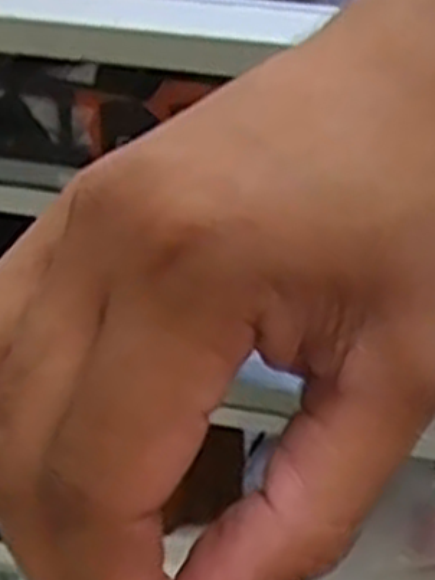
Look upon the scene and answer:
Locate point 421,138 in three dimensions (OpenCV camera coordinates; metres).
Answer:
(0.040, -0.029, 0.200)

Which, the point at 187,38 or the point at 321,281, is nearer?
the point at 321,281

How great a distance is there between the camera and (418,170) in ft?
0.65

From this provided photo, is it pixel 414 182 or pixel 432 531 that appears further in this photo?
pixel 432 531

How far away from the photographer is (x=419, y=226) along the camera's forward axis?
7.66 inches

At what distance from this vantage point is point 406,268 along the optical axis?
192 mm

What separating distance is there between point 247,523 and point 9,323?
0.06 m

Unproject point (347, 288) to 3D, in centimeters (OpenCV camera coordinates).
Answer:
(2.3, 0.0, 18.8)

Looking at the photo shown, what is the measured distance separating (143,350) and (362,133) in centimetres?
5.7

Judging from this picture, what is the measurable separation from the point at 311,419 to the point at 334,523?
0.02 m

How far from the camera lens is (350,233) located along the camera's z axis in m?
0.18

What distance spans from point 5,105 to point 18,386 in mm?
911

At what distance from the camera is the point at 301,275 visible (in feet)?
0.60

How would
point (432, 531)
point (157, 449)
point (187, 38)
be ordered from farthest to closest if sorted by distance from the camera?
point (432, 531)
point (187, 38)
point (157, 449)

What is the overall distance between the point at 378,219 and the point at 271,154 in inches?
0.89

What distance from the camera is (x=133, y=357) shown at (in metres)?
0.18

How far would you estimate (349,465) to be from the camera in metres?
0.20

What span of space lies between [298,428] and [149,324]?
0.04 m

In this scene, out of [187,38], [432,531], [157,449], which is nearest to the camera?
[157,449]

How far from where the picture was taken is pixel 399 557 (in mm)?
1078

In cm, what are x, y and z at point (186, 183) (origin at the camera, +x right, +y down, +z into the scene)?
(-0.5, -1.9, 18.3)

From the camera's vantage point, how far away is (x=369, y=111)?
0.20 m
